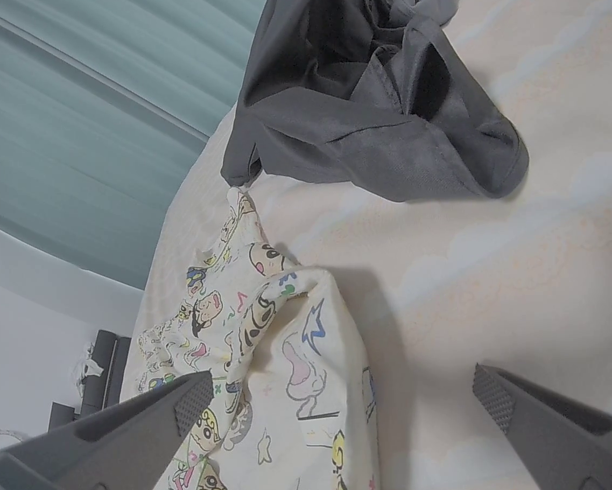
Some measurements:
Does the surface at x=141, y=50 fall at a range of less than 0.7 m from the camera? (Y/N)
N
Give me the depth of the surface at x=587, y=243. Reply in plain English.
The distance between the lens and the surface at x=587, y=243 is 0.068 m.
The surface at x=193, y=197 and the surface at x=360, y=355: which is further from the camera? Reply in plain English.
Looking at the surface at x=193, y=197 and the surface at x=360, y=355, the one further back is the surface at x=193, y=197.
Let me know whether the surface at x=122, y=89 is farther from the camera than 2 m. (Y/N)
N
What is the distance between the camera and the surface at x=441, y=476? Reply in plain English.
The surface at x=441, y=476 appears at a camera distance of 0.079 m.
